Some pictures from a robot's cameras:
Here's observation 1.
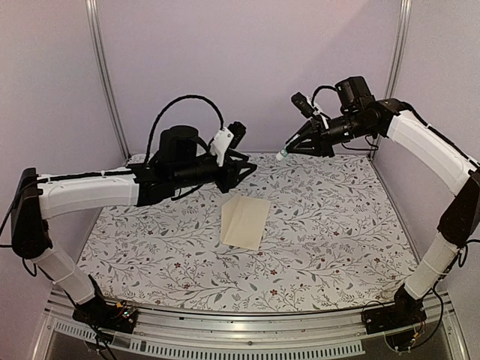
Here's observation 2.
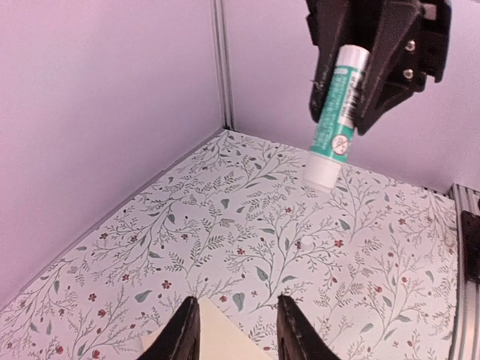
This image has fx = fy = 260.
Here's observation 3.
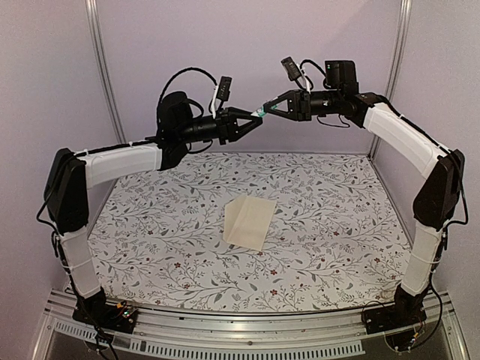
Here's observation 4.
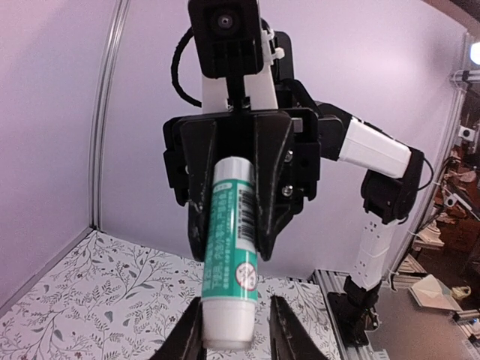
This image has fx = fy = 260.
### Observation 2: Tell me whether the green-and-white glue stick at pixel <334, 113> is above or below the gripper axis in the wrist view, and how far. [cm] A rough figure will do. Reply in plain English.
Approximately 7 centimeters up.

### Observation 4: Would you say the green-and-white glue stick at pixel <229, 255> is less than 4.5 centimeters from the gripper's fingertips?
Yep.

